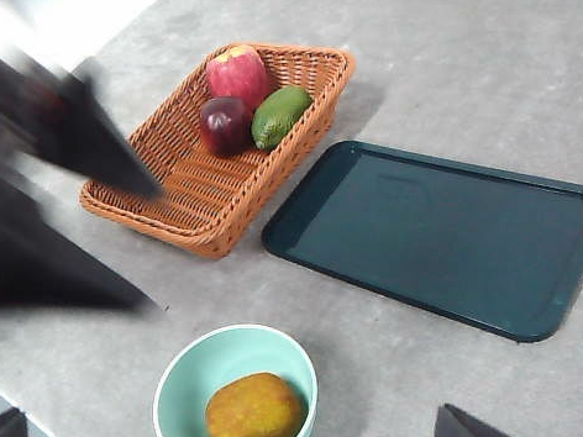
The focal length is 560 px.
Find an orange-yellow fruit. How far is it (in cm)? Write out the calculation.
Location: (255, 415)
Edges: (211, 436), (299, 395)
Size in the image = √((299 - 211)² + (436 - 395)²) = 97 px
Real size ≈ 6.9 cm
Depth = focal length · real size / size in the image = 560 · 6.9 / 97 = 39.8 cm
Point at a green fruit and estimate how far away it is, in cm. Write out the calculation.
Location: (281, 115)
Edges: (254, 143), (301, 87)
Size in the image = √((301 - 254)² + (143 - 87)²) = 73 px
Real size ≈ 7.6 cm
Depth = focal length · real size / size in the image = 560 · 7.6 / 73 = 58.3 cm
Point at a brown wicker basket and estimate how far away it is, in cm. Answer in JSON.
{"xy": [198, 198], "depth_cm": 60.1}
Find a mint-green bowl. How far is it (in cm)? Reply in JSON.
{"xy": [179, 420], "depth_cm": 41.5}
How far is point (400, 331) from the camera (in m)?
0.446
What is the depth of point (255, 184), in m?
0.514
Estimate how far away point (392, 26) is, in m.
0.708
